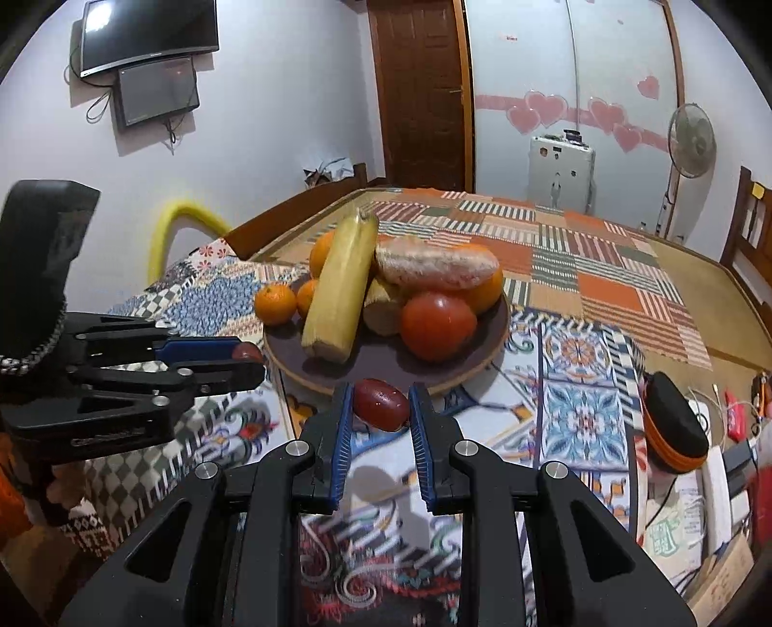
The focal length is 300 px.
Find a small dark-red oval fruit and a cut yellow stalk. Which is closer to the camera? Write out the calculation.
Small dark-red oval fruit: pixel (381, 405), depth ≈ 11.4 cm
Cut yellow stalk: pixel (338, 297), depth ≈ 19.2 cm
Compare the depths: 11.4 < 19.2
Answer: small dark-red oval fruit
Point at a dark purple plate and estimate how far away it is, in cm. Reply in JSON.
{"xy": [376, 358], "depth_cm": 21.2}
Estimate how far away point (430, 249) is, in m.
0.186
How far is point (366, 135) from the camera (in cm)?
242.8
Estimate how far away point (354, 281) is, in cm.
19.9
